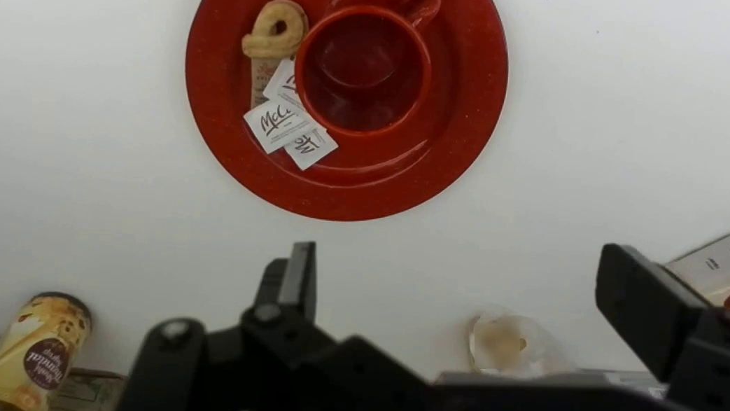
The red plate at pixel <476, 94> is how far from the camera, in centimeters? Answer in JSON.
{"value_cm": 42.4}

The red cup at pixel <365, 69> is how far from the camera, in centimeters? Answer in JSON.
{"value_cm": 42.3}

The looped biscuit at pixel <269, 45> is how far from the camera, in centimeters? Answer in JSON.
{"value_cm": 40.0}

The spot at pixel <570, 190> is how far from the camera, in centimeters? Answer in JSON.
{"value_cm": 50.0}

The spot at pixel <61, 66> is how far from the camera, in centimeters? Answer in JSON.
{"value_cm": 42.9}

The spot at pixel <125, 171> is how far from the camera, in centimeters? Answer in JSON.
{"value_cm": 48.8}

